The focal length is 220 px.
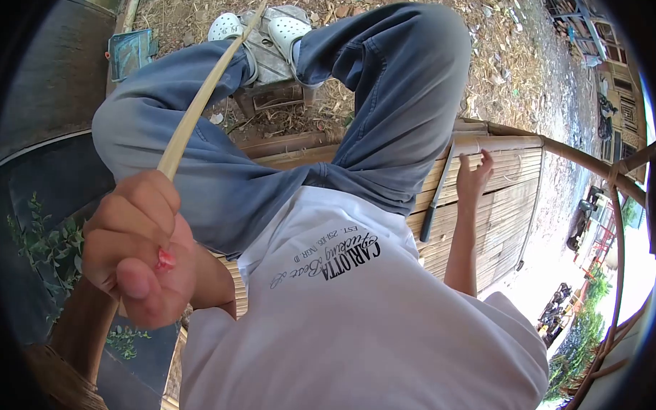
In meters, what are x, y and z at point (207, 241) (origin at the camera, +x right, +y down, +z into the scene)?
(-0.170, 0.052, 0.276)

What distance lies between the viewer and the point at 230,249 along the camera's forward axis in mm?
304

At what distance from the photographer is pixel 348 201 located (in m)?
0.339

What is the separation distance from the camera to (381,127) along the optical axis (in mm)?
266

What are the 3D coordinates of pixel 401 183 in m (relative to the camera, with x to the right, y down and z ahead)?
(0.107, -0.030, 0.306)

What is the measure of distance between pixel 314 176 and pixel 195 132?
0.615 feet

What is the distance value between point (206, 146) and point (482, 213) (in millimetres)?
812

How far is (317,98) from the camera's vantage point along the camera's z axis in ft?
3.263

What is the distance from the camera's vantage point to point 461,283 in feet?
1.123

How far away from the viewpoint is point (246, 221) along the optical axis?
0.989ft

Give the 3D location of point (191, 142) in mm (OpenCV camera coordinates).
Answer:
(-183, -83, 247)

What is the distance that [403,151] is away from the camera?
27.3 cm

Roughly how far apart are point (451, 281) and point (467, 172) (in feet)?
0.686

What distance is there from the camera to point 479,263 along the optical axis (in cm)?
73.9

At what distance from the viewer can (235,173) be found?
0.918 feet
